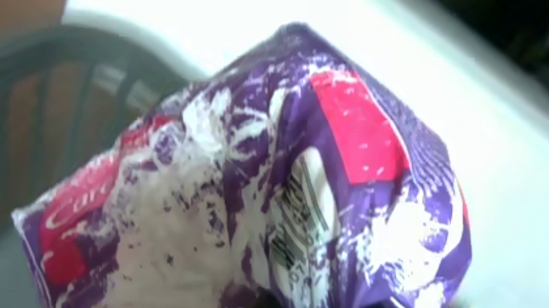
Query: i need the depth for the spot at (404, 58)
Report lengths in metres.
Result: The spot at (404, 58) sits about 0.528 metres away.
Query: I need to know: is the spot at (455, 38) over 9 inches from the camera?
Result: Yes.
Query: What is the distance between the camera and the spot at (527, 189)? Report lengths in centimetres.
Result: Roughly 56.3 centimetres.
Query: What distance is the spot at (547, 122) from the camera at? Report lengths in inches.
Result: That's 20.7 inches.
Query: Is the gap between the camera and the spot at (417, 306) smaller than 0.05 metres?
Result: No.
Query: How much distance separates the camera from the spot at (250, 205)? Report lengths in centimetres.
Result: Looks like 9.5 centimetres.
